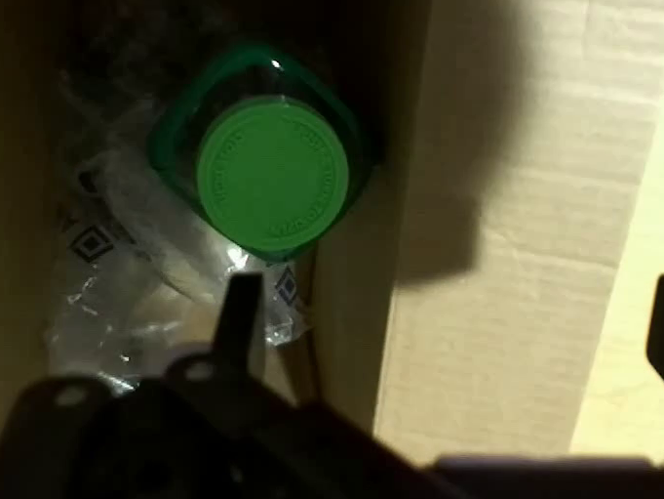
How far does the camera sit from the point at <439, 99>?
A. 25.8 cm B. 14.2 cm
A
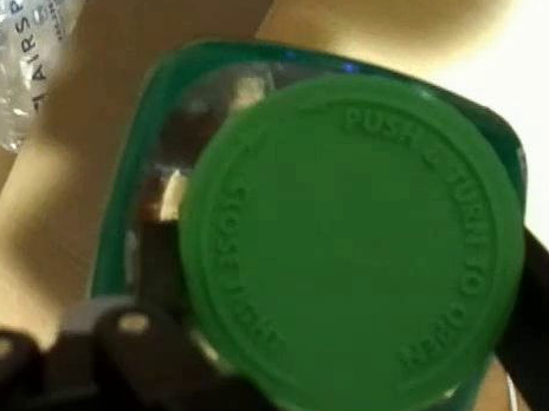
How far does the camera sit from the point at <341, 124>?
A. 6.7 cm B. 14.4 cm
B
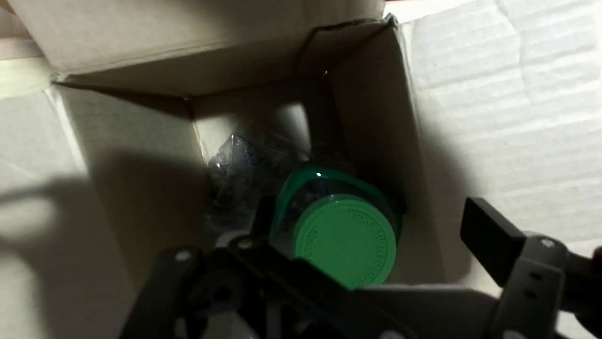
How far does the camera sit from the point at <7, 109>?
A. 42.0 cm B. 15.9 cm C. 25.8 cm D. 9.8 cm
B
